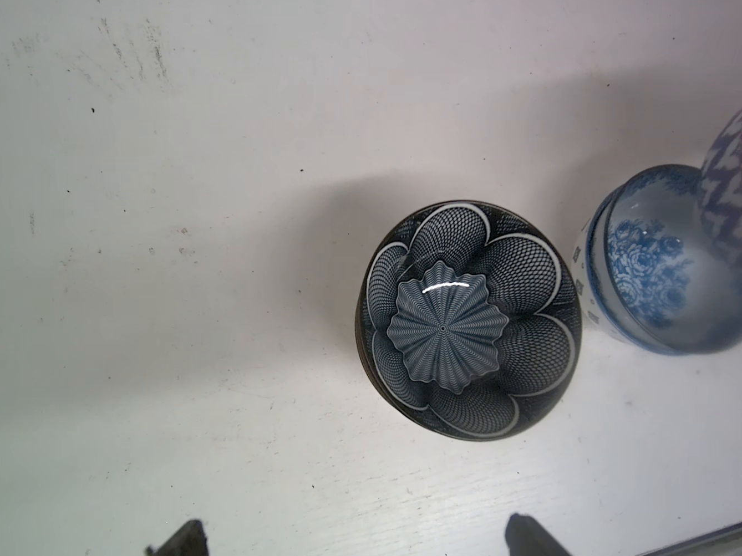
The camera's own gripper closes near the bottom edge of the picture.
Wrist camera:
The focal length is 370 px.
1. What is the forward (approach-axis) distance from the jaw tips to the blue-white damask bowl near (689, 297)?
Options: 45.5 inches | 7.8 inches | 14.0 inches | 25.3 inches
7.8 inches
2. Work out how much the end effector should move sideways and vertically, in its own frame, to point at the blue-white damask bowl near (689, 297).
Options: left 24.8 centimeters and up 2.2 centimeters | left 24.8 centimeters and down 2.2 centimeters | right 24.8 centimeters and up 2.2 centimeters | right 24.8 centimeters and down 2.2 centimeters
right 24.8 centimeters and down 2.2 centimeters
